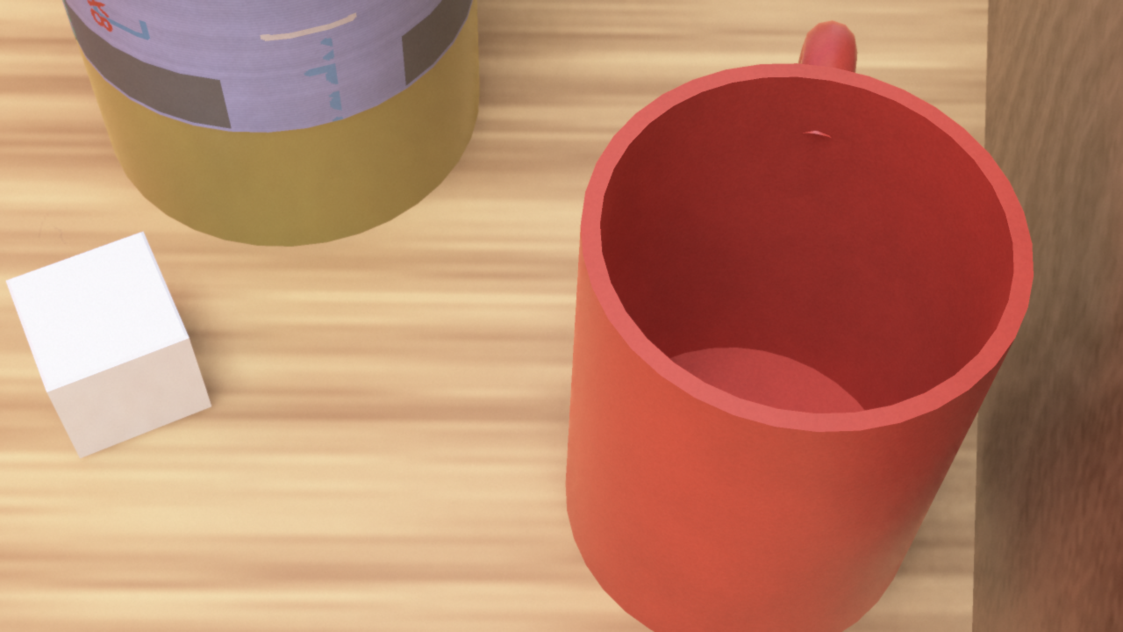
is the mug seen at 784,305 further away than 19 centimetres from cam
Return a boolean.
true
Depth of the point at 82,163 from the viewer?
Its depth is about 36.2 centimetres.
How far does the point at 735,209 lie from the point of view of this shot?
Around 29.2 centimetres.
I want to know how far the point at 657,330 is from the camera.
It's roughly 31.9 centimetres from the lens.
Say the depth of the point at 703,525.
It's about 25.8 centimetres away.
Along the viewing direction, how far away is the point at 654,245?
It's about 29.1 centimetres away.
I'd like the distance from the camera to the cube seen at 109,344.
Estimated at 30.3 centimetres.
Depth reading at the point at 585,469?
It's roughly 28.3 centimetres from the lens.
